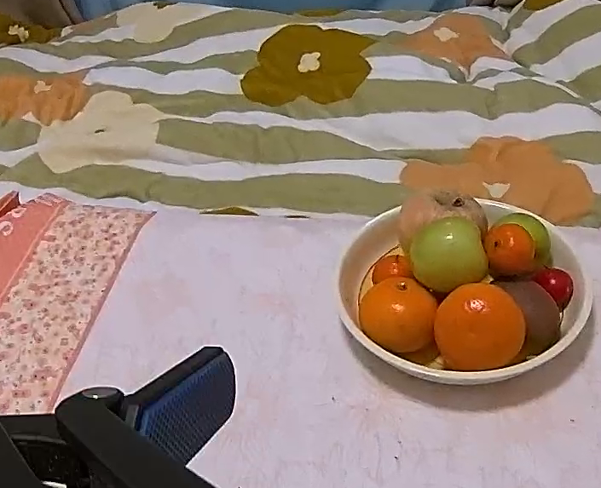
- distance between the surface at [407, 373] and the surface at [467, 429]: 6.4cm
- distance between the surface at [77, 299] and the surface at [154, 463]: 50.3cm
- distance between the surface at [458, 100] and the surface at [129, 474]: 101.4cm
- more distant: the surface at [467, 429] or the surface at [154, 463]: the surface at [467, 429]
